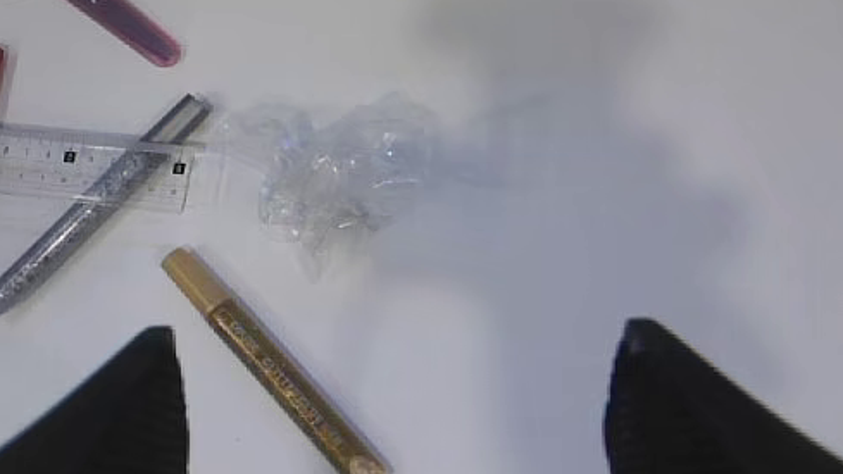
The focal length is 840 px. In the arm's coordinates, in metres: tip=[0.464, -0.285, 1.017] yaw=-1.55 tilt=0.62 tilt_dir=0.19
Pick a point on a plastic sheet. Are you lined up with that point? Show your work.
Plastic sheet: at (330, 169)
Spot straight below the gripper: (450, 330)
Offset right in the picture ≈ -0.052 m
Offset up in the picture ≈ 0.070 m
Picture right, in the arm's axes = (cos(yaw), sin(yaw)) = (cos(-1.55), sin(-1.55)) = (0.021, -1.000)
Picture up, in the arm's axes = (-sin(yaw), cos(yaw)) = (1.000, 0.021)
Move = offset right × picture right + offset up × picture up = -0.052 × (0.021, -1.000) + 0.070 × (1.000, 0.021) = (0.069, 0.053) m
Goal = tip + move = (0.464, -0.285) + (0.069, 0.053) = (0.533, -0.232) m
Distance to move = √(0.069² + 0.053²) = 0.087 m
Lined up (within 0.02 m)? 0.087 ≥ 0.02, so no
